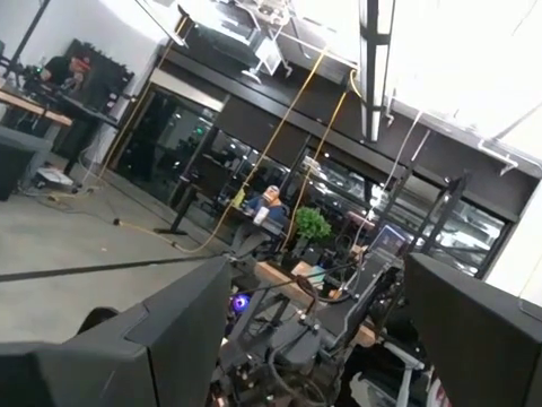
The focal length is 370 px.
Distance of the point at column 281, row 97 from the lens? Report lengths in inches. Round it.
It's 182 in away.

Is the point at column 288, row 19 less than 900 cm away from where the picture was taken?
yes

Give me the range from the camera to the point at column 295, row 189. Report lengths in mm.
Its depth is about 4459 mm.

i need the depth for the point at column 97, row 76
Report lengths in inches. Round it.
154 in or so.

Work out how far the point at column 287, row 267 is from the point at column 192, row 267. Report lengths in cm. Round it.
Somewhere around 174 cm.

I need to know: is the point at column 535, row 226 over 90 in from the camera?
yes

